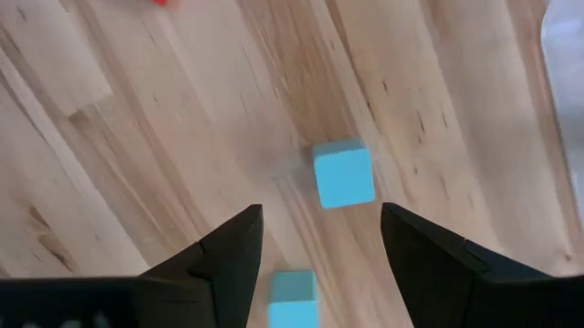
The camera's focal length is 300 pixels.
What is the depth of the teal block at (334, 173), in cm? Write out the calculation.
Actual size ~ 2.9 cm
Opposite edges: (315, 177), (371, 168)
Size in pixels = sqrt((371 - 315)**2 + (177 - 168)**2) = 57 px
Distance = focal length * actual size / size in pixels = 300 * 2.9 / 57 = 15.3 cm
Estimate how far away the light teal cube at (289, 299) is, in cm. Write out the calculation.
Actual size ~ 2.8 cm
Opposite edges: (270, 299), (317, 299)
Size in pixels = 317 - 270 = 47 px
Distance = focal length * actual size / size in pixels = 300 * 2.8 / 47 = 17.9 cm
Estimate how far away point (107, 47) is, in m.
0.17
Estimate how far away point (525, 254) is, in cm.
20.2
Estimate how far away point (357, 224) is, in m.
0.20
